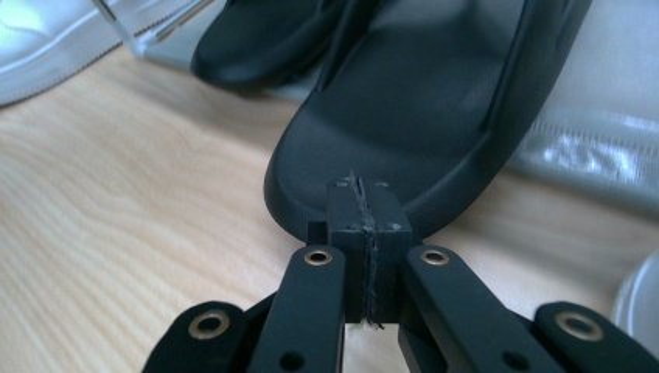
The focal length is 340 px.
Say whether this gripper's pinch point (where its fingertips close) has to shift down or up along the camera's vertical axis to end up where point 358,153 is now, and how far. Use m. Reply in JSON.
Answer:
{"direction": "up", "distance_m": 0.022}

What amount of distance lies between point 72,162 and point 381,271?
261 millimetres

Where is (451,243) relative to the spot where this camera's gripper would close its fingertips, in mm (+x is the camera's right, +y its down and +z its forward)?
(44, 18, 32)

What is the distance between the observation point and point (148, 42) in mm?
311

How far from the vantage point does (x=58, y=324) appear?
16.6 cm

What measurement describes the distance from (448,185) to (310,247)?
55 mm

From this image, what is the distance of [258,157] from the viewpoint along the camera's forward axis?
0.201 m

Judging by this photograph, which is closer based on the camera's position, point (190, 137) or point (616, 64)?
point (616, 64)

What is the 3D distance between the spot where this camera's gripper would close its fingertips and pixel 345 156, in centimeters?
4.7

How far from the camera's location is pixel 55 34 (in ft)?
0.998

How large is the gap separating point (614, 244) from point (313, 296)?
0.132m

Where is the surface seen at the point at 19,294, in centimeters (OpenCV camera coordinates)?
(-16.8, 5.9, 18.2)

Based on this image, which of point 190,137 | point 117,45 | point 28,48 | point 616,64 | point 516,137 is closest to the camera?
point 516,137

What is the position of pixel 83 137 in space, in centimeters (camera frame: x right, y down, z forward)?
(-19.0, -3.8, 25.9)

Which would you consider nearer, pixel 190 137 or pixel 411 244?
pixel 411 244

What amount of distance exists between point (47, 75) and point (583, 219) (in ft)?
1.393

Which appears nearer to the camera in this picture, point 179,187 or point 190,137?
point 179,187

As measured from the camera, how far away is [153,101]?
265 mm

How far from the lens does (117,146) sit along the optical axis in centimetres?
24.1

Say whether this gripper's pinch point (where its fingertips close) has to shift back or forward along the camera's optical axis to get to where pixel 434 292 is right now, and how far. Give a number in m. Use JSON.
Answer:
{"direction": "back", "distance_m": 0.051}

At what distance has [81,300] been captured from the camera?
0.560 feet

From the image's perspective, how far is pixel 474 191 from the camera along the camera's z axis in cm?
11.0

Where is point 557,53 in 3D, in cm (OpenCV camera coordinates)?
(8.6, -5.0, 12.5)

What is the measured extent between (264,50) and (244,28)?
0.036 meters

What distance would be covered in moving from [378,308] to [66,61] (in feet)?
1.251

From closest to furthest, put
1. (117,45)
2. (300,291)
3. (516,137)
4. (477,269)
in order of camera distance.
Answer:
(300,291), (516,137), (477,269), (117,45)

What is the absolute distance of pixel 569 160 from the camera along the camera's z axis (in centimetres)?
14.7
